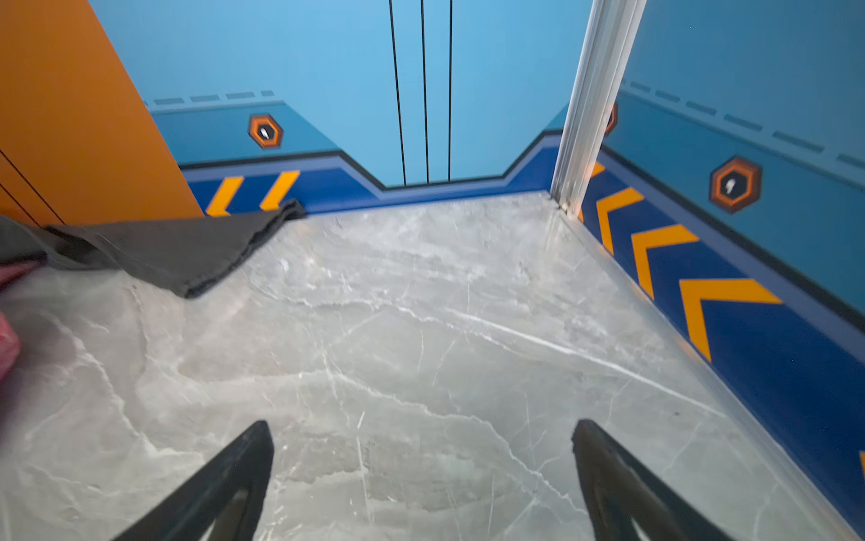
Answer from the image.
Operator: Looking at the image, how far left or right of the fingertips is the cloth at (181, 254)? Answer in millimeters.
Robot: 312 mm left
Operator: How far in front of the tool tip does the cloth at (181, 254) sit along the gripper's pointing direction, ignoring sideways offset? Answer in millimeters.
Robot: 300 mm
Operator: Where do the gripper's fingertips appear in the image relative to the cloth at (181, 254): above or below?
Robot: below
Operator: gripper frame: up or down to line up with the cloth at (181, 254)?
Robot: down
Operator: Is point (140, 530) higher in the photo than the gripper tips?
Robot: no
